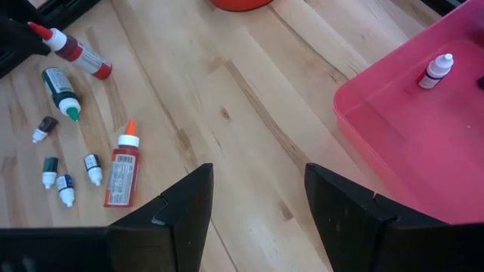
(1) how far do I still have to push forward to be even with the pink tray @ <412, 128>
[cm] Answer in JSON.
Solution: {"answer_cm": 15.2}
(2) how far do I still have to push forward to be even with the orange bottle @ <125, 159>
[cm] Answer in JSON.
Solution: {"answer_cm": 19.3}
(3) how far do I still have to push forward to be even with the tiny bottle @ <437, 70>
[cm] Answer in JSON.
Solution: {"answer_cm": 14.6}
